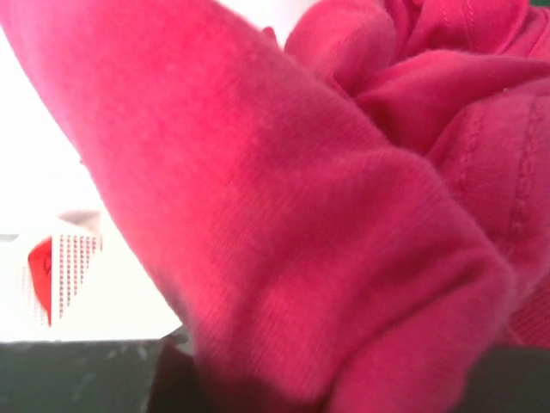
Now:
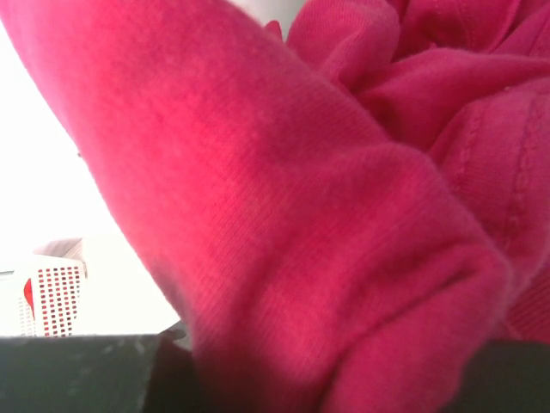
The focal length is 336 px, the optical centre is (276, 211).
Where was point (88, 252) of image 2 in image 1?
[105, 226]
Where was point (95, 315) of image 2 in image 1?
[107, 288]
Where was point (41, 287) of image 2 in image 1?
[61, 253]
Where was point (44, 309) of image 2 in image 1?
[60, 275]
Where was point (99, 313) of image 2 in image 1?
[111, 287]
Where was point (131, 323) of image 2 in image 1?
[155, 298]
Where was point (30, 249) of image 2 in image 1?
[51, 213]
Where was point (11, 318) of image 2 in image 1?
[5, 285]
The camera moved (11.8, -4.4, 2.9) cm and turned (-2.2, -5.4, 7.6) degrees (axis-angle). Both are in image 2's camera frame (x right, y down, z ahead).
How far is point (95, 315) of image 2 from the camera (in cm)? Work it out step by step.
In image 1: (107, 288)
Lens distortion: small
Without the rotation = (107, 288) rotated by (2.2, 5.4, -7.6) degrees = (156, 290)
Parallax in x = 156 − 95 = 61 px
Pixels from centre = 156 − 276 = -120 px
Depth = (focal length × move right − pixels from centre × move ahead) / parallax = (336 × 11.8 − (-120) × 2.9) / 61 = (3964.8 − (-348)) / 61 = 4312.8 / 61 = 70.7 cm
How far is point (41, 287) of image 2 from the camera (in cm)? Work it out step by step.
In image 1: (61, 253)
Lens distortion: small
Without the rotation = (61, 253) rotated by (2.2, 5.4, -7.6) degrees = (110, 263)
Parallax in x = 110 − 41 = 69 px
Pixels from centre = 110 − 276 = -166 px
Depth = (focal length × move right − pixels from centre × move ahead) / parallax = (336 × 11.8 − (-166) × 2.9) / 69 = (3964.8 − (-481.4)) / 69 = 4446.2 / 69 = 64.4 cm
